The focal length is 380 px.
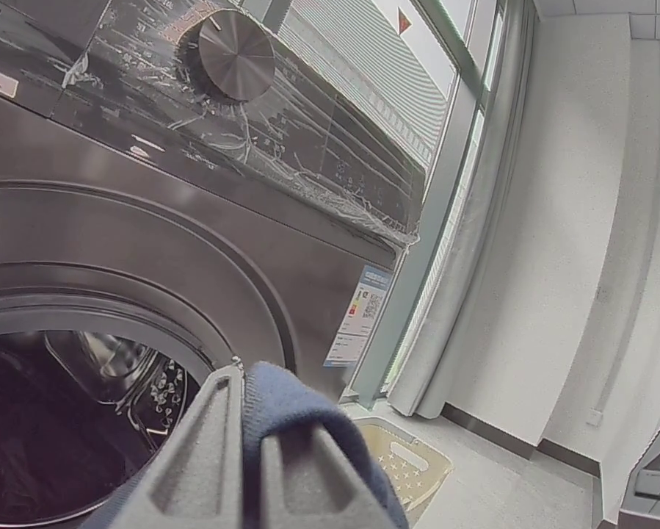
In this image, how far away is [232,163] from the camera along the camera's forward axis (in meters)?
0.234

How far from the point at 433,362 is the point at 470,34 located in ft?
6.313

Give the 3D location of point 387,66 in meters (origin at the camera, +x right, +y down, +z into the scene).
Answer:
(0.282, -0.846, 1.535)

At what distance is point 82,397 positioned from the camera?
48.6 cm

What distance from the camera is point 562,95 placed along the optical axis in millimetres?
2183

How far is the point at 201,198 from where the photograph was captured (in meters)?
0.231

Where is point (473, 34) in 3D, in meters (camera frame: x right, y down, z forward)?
(0.936, -1.314, 2.009)

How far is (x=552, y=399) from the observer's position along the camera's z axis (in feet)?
6.921

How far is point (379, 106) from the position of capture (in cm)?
158.6

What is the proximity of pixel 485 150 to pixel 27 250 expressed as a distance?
7.604ft

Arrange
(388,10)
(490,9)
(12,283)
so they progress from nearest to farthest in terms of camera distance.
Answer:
(12,283) < (388,10) < (490,9)

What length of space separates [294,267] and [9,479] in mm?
374

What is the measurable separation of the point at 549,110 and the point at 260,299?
2618 millimetres

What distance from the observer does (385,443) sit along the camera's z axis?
1015 mm

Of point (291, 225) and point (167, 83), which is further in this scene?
point (291, 225)

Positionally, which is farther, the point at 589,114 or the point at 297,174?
the point at 589,114

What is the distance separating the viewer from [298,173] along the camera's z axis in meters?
0.277

